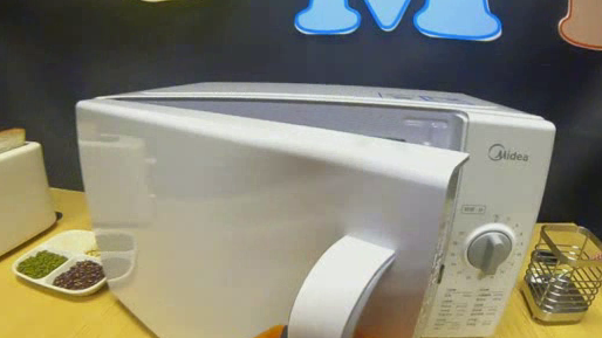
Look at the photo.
Out of pixel (53,123) and pixel (506,56), closest to the camera is pixel (506,56).
The 3D distance between pixel (506,56) and pixel (589,122) comes to 21.2 cm.
Measured from the camera, pixel (589,122) is 53.9 cm away.
The z-distance from the camera to pixel (539,173) is 24.2 cm.
The depth of pixel (22,19) is 65.0 cm.
The actual distance between pixel (409,49) and pixel (53,123) is close to 73.3 cm.
For pixel (409,49) versus pixel (508,218), closer to the camera is pixel (508,218).
